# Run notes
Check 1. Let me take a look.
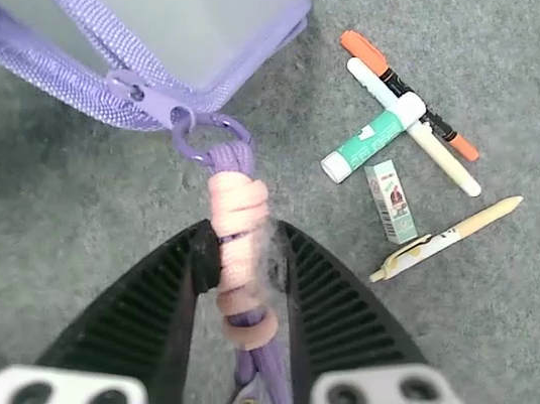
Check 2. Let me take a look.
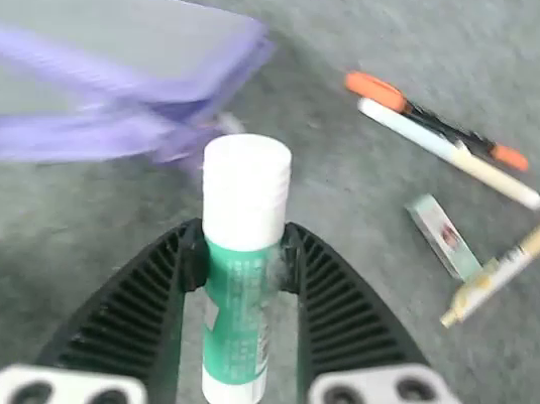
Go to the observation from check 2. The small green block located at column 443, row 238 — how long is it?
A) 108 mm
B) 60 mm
B
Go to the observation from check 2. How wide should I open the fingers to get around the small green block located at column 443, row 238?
20 mm
